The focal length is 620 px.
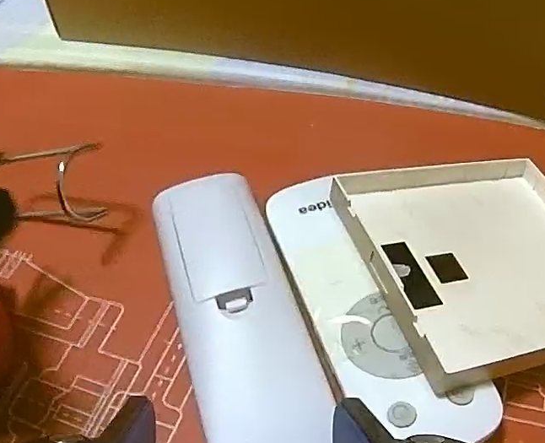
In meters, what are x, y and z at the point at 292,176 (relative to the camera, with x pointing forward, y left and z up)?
(0.258, -0.008, 0.018)

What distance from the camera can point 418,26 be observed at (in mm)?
263

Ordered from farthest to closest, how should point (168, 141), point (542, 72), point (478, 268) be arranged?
point (168, 141), point (542, 72), point (478, 268)

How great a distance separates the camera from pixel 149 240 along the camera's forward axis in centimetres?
24.1

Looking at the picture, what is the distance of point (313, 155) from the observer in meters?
0.266

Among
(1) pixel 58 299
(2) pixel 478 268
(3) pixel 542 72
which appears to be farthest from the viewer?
(3) pixel 542 72

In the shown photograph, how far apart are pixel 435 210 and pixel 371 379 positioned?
7.9cm

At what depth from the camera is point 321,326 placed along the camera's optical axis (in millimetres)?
188

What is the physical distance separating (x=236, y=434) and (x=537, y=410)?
0.297ft

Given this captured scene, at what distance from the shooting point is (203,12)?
30.8 cm

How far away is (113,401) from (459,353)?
0.107 metres

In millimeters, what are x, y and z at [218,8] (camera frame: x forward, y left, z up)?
(303, 26, 107)

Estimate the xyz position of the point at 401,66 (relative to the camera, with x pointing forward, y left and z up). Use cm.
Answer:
(28.3, -6.0, 7.2)

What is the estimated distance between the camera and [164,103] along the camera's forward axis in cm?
30.7

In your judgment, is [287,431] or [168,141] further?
[168,141]

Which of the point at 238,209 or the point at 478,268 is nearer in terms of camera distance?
the point at 478,268

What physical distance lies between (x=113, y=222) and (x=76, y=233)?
0.016m

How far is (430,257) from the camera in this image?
0.674ft

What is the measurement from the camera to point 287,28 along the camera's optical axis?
0.295 meters

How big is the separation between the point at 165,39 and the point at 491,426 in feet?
0.858

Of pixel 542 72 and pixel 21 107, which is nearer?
pixel 542 72

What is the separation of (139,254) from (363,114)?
12.0 cm

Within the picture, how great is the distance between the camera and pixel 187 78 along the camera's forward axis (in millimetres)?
324
